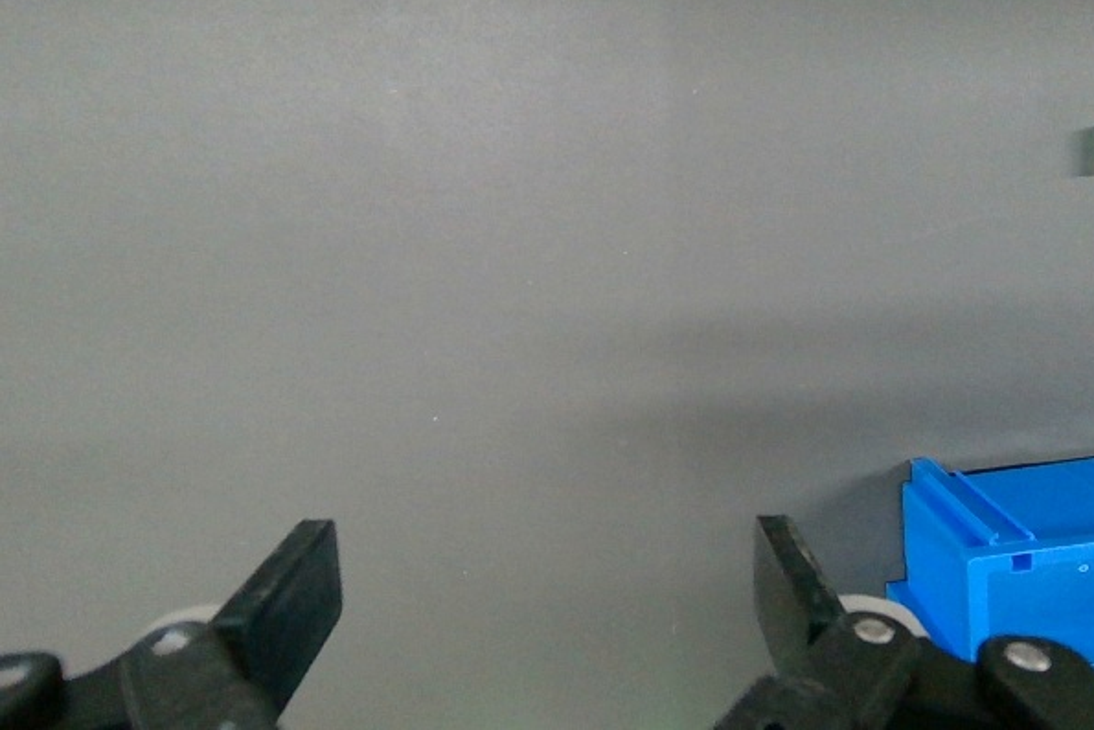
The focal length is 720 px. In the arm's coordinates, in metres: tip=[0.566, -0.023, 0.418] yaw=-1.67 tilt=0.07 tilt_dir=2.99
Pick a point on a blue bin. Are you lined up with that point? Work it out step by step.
Blue bin: at (1052, 550)
Going straight down, the gripper lands at: (583, 291)
Error right in the image ≈ 0.310 m
Error up in the image ≈ -0.158 m
Image right, in the arm's axes = (cos(yaw), sin(yaw)) = (cos(-1.67), sin(-1.67)) = (-0.099, -0.995)
Image up, in the arm's axes = (-sin(yaw), cos(yaw)) = (0.995, -0.099)
Move = error right · image right + error up · image up = 0.310 · (-0.099, -0.995) + (-0.158) · (0.995, -0.099) = (-0.188, -0.293) m
New position = tip + move = (0.566, -0.023) + (-0.188, -0.293) = (0.378, -0.316) m
Distance to move = √((-0.188)² + (-0.293)²) = 0.348 m
Lined up (within 0.02 m)? 0.348 ≥ 0.02, so no
